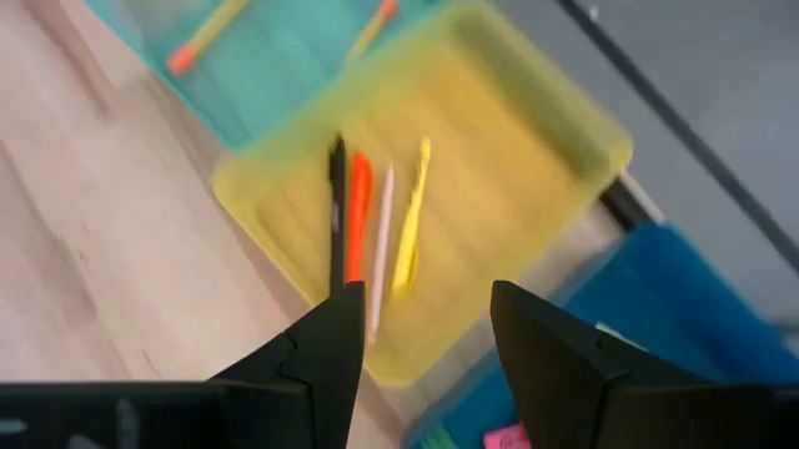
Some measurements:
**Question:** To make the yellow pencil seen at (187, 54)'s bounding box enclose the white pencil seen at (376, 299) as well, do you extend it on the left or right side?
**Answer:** right

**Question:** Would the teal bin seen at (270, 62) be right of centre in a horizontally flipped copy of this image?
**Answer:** yes

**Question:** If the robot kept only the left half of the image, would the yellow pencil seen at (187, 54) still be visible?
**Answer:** yes

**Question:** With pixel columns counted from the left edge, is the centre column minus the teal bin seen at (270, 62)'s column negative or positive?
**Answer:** positive

